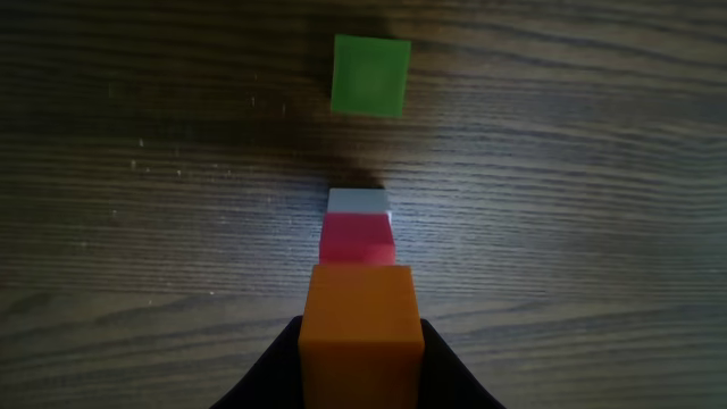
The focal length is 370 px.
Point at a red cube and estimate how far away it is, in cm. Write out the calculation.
Pixel: (358, 241)
Endpoints: (322, 238), (393, 239)
Size in the image = sqrt((393 - 322)^2 + (239 - 238)^2) = 71 px
Real size ≈ 2.5 cm
Depth = focal length * real size / size in the image = 370 * 2.5 / 71 = 13.0 cm
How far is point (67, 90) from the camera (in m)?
0.151
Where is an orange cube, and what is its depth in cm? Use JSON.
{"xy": [360, 324], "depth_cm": 7.9}
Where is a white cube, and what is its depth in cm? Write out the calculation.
Pixel: (360, 203)
Endpoints: (330, 196), (389, 206)
Size in the image = sqrt((389 - 330)^2 + (206 - 196)^2) = 60 px
Real size ≈ 2.7 cm
Depth = focal length * real size / size in the image = 370 * 2.7 / 60 = 16.7 cm
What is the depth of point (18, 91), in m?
0.151
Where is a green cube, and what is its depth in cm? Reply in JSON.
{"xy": [369, 74], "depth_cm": 12.6}
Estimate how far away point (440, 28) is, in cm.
14.7
